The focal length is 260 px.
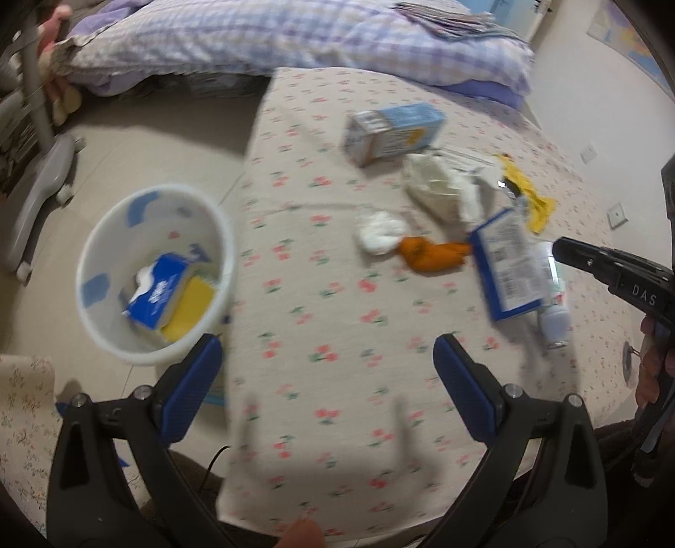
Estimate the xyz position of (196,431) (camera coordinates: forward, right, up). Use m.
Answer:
(0.383, -0.256, -0.324)

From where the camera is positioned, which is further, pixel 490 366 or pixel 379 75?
pixel 379 75

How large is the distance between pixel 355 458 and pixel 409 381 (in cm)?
7.1

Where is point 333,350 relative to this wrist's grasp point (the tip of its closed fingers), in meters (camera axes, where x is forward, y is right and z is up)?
(0.050, 0.005, -0.027)

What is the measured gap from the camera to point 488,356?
0.19 m

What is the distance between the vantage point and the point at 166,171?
23.64 inches

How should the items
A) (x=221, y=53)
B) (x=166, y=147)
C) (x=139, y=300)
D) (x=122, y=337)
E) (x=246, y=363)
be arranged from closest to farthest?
1. (x=246, y=363)
2. (x=122, y=337)
3. (x=139, y=300)
4. (x=221, y=53)
5. (x=166, y=147)

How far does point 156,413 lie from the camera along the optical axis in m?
0.06

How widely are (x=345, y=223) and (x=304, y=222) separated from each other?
3.6cm

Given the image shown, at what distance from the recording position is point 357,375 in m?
0.17

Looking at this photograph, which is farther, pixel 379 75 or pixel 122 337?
pixel 379 75

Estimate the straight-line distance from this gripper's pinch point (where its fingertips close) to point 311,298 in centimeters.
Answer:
6.8

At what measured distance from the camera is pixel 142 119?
2.256ft

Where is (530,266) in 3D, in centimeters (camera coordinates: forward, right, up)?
(17.4, 17.6, -0.1)

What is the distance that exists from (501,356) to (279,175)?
27.6 cm

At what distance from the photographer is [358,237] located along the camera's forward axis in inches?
8.51

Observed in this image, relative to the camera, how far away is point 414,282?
0.21 meters

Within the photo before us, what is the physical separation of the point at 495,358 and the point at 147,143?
100.7 cm

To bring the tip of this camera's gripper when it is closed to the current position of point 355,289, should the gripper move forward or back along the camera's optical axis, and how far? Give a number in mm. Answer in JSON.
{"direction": "forward", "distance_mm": 69}

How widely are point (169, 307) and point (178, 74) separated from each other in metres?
1.06

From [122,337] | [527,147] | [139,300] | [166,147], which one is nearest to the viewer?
[122,337]

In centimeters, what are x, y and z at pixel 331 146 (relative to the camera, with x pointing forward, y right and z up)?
(25.8, 0.4, 12.7)

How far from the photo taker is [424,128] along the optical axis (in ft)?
0.77

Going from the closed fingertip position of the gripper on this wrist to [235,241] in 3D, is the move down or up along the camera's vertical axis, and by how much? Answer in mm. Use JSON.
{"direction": "up", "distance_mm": 56}

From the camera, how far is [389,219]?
20.7cm

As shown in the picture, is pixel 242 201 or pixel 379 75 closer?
pixel 242 201

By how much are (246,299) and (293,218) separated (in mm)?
81
